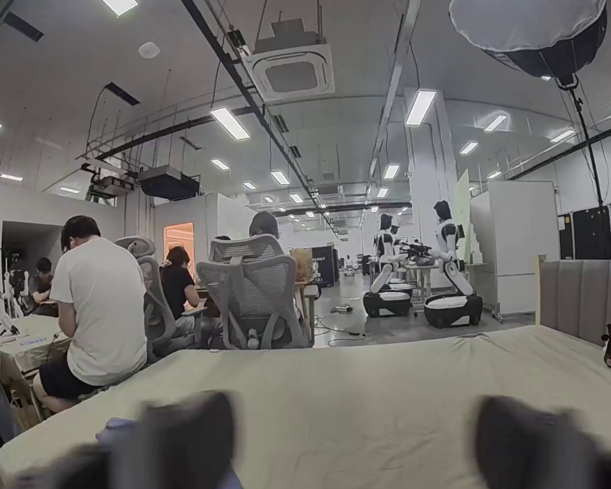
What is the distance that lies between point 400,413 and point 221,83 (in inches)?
228.16

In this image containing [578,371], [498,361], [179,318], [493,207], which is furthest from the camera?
[493,207]

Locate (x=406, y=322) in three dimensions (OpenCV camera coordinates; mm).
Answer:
(1306, 1012, 3234)

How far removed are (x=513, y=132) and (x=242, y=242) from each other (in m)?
8.339

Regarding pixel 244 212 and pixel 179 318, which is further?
pixel 244 212

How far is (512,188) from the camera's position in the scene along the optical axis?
261.3 centimetres

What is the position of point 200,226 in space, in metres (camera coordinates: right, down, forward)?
(-2.916, -0.546, 7.218)

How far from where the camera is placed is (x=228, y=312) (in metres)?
1.360

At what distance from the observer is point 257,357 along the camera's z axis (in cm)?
115.4

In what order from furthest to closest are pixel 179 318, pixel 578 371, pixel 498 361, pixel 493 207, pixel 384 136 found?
1. pixel 384 136
2. pixel 493 207
3. pixel 179 318
4. pixel 498 361
5. pixel 578 371

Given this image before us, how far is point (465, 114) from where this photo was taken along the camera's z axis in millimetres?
5881

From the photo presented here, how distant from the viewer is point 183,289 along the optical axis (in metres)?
1.893

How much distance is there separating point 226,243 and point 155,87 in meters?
5.829

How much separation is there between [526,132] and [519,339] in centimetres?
802.3

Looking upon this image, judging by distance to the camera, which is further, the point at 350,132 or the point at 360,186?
the point at 360,186

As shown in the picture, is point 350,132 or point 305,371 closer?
point 305,371

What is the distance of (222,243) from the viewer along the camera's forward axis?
4.074 feet

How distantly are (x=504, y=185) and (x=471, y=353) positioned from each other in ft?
9.157

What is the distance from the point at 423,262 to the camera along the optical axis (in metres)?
3.697

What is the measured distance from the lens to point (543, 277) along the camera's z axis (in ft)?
3.215

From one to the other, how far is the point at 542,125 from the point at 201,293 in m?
9.210

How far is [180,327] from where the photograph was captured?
5.743ft

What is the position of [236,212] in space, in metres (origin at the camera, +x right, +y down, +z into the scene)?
(-2.071, -0.985, 7.969)
